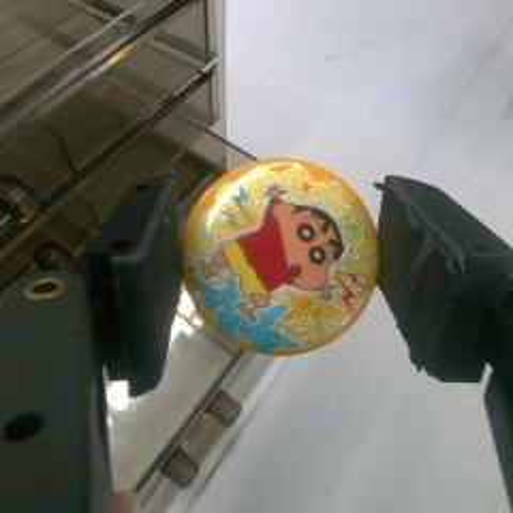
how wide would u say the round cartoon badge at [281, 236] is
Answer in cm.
Approx. 4.3 cm.
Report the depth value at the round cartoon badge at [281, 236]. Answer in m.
Approx. 0.098 m.
